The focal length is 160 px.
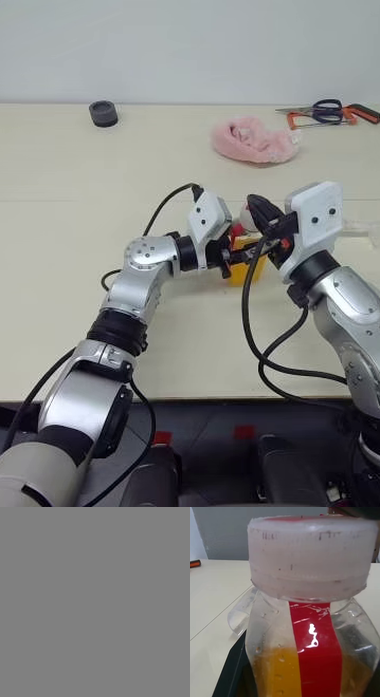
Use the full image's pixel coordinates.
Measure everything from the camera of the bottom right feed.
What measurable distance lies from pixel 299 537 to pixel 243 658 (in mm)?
52

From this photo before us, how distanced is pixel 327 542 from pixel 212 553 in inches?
30.37

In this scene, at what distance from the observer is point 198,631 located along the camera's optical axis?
257 millimetres

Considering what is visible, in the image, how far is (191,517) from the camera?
646 mm

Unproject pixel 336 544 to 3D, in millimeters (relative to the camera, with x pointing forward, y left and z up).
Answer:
(59, -19, 22)

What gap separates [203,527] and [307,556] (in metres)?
0.77

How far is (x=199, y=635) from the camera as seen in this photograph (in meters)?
0.25

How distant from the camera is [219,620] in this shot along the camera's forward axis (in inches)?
10.97

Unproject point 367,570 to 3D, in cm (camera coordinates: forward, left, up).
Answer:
(6.9, -3.6, 1.4)

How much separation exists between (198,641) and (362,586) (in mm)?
244

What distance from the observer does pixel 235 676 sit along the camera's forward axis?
0.188ft

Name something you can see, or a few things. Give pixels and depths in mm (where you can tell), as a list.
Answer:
- orange drink (275, 673)
- bottle (312, 626)
- whitish cap (310, 554): 60 mm

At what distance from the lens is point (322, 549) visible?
59 millimetres

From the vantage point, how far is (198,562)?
22.88 inches

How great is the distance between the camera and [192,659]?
20.7 centimetres
